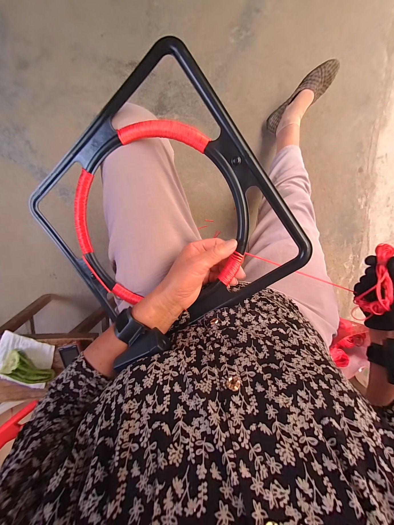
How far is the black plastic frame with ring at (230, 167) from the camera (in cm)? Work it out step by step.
Endpoints: (153, 45), (296, 270)
True size ≈ 39.3 cm
Size in pixels = √((296 - 153)² + (270 - 45)²) = 267 px
Focal length ≈ 190 px
Distance from the camera = focal length · true size / size in pixels = 190 · 39.3 / 267 = 28.0 cm
